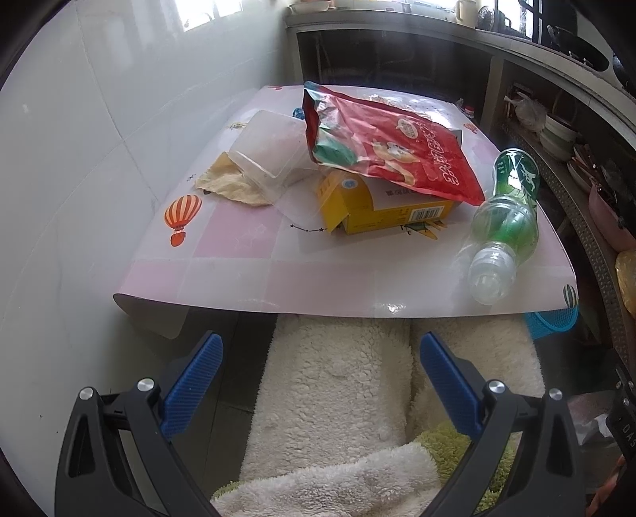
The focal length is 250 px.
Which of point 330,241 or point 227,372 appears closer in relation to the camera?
point 330,241

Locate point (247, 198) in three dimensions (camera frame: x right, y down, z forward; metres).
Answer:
(-0.086, -0.085, 0.282)

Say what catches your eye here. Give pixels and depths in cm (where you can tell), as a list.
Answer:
- clear plastic container [270, 149]
- crumpled yellowish paper [229, 185]: 29.6 cm
- yellow carton [382, 207]: 20.9 cm
- red snack bag [398, 155]: 21.0 cm

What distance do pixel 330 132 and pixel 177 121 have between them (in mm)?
371

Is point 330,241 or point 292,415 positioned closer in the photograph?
point 292,415

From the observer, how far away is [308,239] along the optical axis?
0.236 metres

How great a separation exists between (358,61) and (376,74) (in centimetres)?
15.1

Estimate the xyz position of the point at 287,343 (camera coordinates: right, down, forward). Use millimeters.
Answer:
(-27, 66, 208)

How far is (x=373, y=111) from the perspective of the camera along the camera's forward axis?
22.6cm

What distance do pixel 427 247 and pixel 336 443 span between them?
19.0 centimetres

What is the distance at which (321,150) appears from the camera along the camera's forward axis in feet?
0.540

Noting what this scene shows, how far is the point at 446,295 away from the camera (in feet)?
0.617

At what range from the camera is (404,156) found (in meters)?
0.211

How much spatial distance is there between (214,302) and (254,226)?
94 mm

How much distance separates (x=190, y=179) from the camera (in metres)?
0.330

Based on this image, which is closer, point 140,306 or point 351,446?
point 351,446

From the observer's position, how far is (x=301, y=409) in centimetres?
17.1

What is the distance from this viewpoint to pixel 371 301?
0.193 meters
